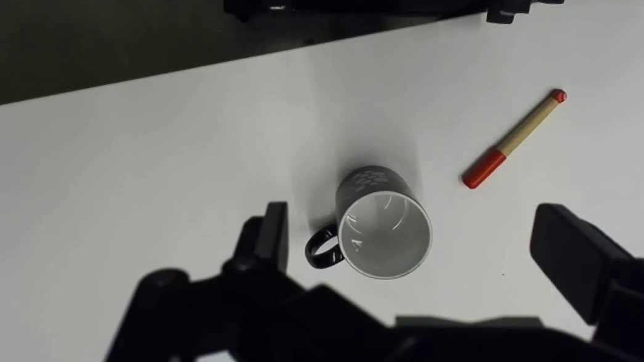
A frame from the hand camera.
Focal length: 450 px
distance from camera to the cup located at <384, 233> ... 502 mm
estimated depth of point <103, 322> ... 551 mm
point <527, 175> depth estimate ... 485 mm
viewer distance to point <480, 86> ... 468 mm
